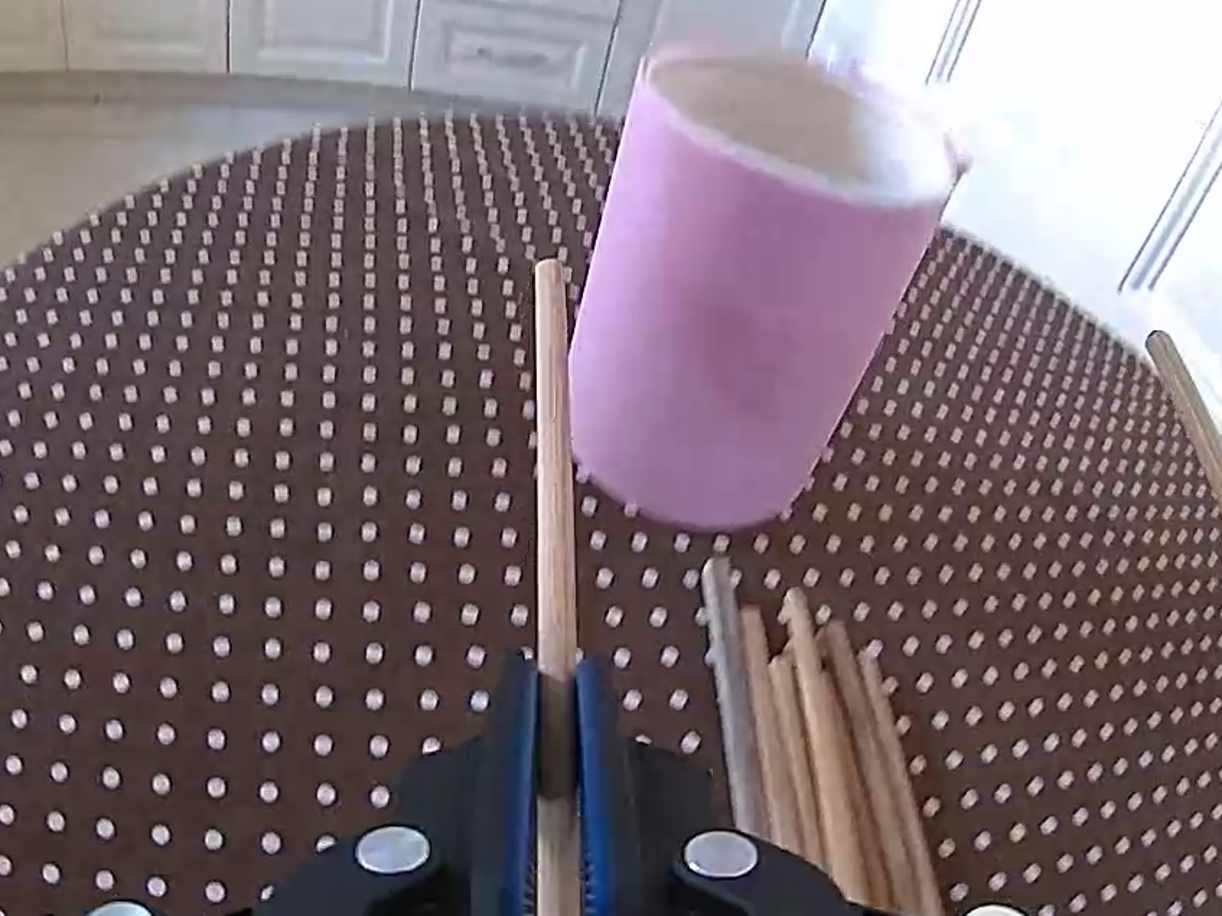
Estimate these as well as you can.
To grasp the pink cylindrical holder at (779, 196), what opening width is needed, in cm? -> 7.3
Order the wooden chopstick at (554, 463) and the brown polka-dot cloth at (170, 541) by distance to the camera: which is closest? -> wooden chopstick
